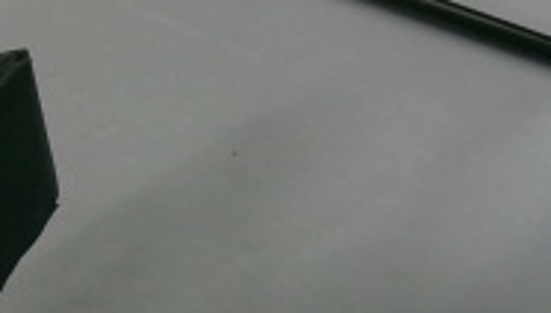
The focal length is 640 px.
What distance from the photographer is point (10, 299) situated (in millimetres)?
137

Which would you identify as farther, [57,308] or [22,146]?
[57,308]

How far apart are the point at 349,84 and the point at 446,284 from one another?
4.8 cm

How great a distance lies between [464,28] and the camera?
144mm

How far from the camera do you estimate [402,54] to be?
14.3 centimetres

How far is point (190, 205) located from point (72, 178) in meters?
0.026

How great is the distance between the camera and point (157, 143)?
0.141 m

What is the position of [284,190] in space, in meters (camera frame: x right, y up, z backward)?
(0.002, -0.007, -0.139)

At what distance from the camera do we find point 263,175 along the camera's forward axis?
13.9 cm

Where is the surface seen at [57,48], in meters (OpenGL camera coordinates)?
(-0.048, 0.024, -0.144)

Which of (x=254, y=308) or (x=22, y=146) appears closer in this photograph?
(x=22, y=146)

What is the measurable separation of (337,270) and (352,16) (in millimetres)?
57

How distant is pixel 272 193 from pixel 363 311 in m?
0.032

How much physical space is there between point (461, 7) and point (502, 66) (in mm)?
17

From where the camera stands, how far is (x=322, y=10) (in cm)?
14.5

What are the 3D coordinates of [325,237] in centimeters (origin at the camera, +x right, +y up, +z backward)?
(1.1, -1.7, -13.7)

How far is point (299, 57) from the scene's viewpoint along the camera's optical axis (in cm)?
14.3

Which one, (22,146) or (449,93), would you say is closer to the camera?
(22,146)

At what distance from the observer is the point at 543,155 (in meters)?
0.139

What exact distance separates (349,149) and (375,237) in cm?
2.0

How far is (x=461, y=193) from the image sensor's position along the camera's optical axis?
13.8 centimetres
